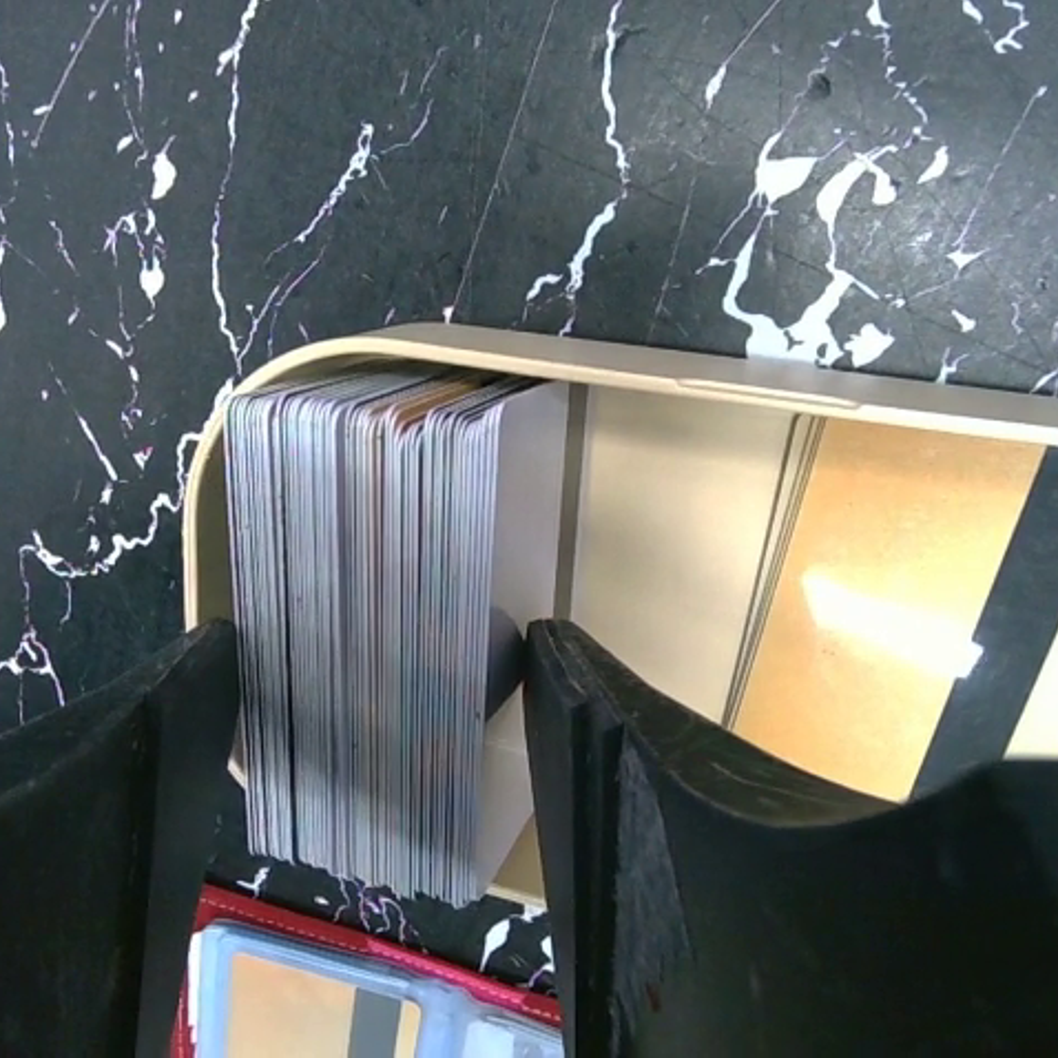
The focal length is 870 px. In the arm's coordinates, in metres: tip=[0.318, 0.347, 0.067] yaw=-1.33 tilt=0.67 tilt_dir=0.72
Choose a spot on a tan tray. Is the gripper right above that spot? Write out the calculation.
Tan tray: pixel (789, 532)
Where the gripper would land: (381, 633)
Error right in the picture: about 0.066 m
Error up in the picture: about 0.013 m
Picture right, in the arm's axes = (cos(yaw), sin(yaw)) = (cos(-1.33), sin(-1.33)) = (0.238, -0.971)
Picture up, in the arm's axes = (-sin(yaw), cos(yaw)) = (0.971, 0.238)
Move = error right * picture right + error up * picture up = 0.066 * (0.238, -0.971) + 0.013 * (0.971, 0.238) = (0.028, -0.061) m
New position = tip + move = (0.318, 0.347) + (0.028, -0.061) = (0.346, 0.286) m
Distance to move = sqrt(0.028^2 + (-0.061)^2) = 0.067 m
Lined up (within 0.02 m)? 0.067 >= 0.02, so no
